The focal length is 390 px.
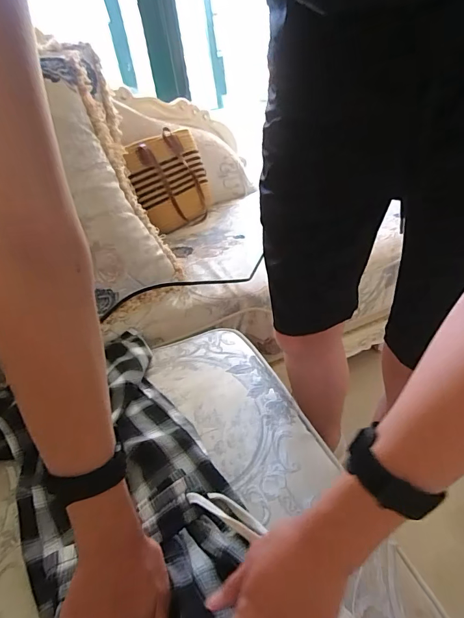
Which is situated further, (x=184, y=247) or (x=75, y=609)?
(x=184, y=247)

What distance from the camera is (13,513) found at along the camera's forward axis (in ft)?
1.639

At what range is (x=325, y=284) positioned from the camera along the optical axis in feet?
1.737

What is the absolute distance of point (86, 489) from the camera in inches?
19.74

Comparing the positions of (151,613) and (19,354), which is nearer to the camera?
(19,354)

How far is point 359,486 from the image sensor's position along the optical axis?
247 millimetres

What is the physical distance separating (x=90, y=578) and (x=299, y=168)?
0.461m

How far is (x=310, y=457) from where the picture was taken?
509mm

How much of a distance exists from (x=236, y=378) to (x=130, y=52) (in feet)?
4.432

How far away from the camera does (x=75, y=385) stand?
11.28 inches

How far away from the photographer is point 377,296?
100.4 cm

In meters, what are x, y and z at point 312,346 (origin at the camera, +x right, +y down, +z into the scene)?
(0.125, 0.059, 0.590)

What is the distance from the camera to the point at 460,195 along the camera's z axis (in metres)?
0.349

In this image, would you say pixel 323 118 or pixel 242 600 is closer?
pixel 242 600

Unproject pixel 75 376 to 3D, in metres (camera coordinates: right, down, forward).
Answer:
(-0.112, 0.049, 0.286)

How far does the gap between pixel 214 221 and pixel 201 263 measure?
27.5 centimetres

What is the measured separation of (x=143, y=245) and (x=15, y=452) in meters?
0.480

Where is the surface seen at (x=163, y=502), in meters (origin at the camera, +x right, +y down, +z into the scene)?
(-0.076, 0.218, 0.432)

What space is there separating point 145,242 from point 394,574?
736 millimetres

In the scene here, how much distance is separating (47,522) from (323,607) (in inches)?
13.56

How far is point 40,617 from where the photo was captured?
38.5 cm

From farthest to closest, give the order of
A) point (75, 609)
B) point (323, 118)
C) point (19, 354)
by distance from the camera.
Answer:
point (323, 118) → point (75, 609) → point (19, 354)

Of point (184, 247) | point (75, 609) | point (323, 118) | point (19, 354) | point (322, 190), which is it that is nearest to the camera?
point (19, 354)
